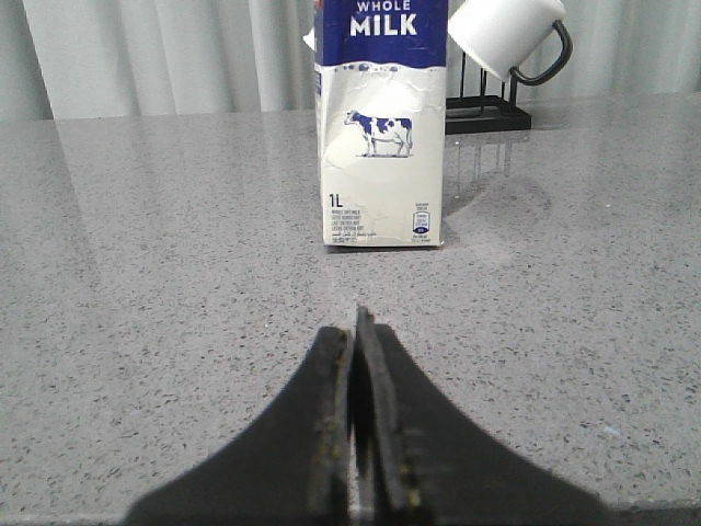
### Pick the farther one: the point at (635, 492) or the point at (209, 95).
The point at (209, 95).

### What is the depth value of the point at (112, 258), in millimeters?
353 mm.

### Estimate the true distance between the point at (635, 492) and the point at (502, 372). Give it in millimeters.
67 mm.

